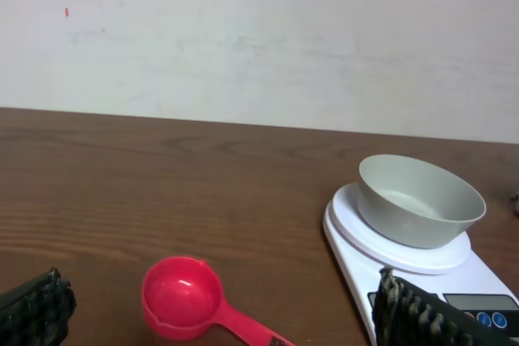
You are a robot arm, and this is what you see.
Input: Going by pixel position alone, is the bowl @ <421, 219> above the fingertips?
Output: yes
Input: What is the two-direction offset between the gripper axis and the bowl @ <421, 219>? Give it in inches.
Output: right: 6.7 inches; down: 3.3 inches
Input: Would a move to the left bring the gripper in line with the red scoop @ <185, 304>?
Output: yes
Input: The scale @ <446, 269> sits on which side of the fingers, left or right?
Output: right
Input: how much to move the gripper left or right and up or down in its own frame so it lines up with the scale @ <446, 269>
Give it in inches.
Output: right: 8.2 inches; down: 5.4 inches
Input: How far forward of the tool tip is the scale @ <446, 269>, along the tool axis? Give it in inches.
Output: about 6.5 inches
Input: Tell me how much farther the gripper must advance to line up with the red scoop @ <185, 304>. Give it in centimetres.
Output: about 12.8 centimetres
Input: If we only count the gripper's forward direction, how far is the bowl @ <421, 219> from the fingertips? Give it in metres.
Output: about 0.166 metres
